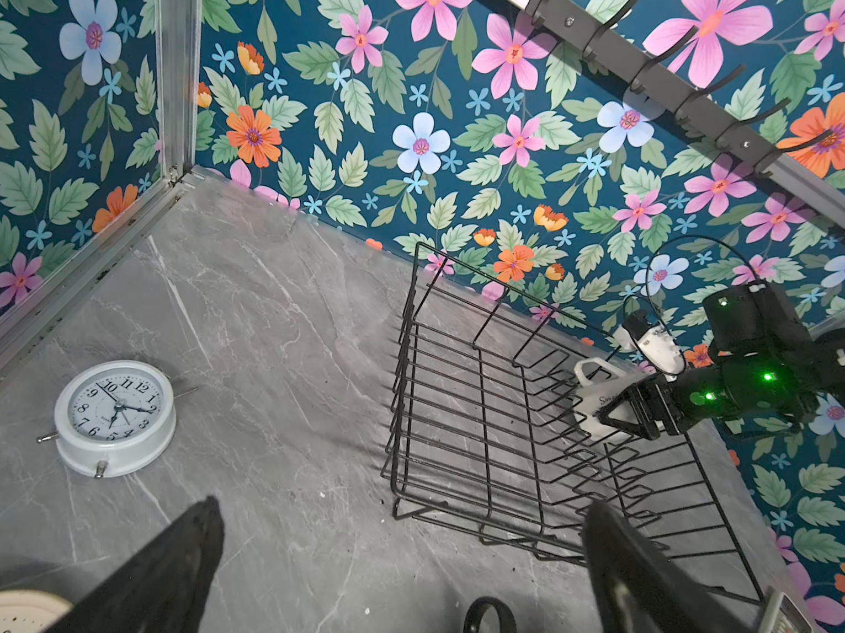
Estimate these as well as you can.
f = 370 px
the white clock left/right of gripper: left
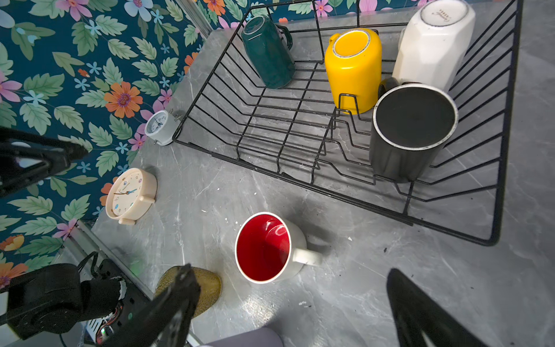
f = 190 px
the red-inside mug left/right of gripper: left
